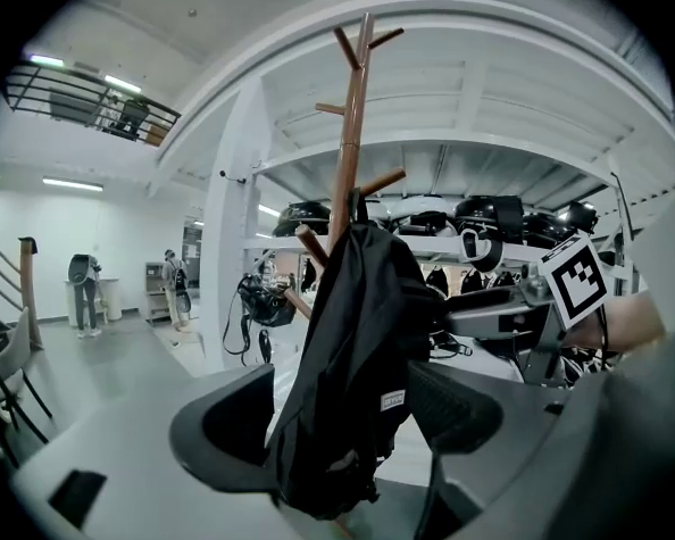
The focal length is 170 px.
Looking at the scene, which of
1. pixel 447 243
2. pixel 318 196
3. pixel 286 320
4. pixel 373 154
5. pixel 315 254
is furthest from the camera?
pixel 318 196

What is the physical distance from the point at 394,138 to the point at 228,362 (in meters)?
1.335

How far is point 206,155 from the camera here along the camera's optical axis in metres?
1.913

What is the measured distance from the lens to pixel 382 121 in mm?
1448

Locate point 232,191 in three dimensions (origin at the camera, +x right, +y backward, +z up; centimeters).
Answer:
(-56.4, -80.4, 42.5)

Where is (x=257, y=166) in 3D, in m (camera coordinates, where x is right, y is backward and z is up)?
(-0.438, -0.818, 0.568)

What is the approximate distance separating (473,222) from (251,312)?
1.048 meters

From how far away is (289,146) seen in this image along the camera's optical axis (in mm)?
1850

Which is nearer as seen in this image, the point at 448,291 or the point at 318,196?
the point at 448,291

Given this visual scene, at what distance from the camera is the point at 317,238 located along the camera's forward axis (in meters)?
0.675

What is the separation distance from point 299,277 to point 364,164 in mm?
941

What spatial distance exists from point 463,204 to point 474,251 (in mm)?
308

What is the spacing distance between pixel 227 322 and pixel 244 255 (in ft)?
1.205

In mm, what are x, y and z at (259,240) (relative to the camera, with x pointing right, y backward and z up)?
(-383, -802, 147)

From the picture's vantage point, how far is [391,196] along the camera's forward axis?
113.7 centimetres

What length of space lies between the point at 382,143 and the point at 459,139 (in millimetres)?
297

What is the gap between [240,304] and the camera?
0.841 meters

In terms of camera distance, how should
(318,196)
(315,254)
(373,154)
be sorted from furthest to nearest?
1. (318,196)
2. (373,154)
3. (315,254)

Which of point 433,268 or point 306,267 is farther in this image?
point 306,267

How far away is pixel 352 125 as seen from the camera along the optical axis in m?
0.237

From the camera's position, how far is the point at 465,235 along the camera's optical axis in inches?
18.39

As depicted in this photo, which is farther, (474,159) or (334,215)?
(474,159)

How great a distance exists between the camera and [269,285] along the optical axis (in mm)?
786
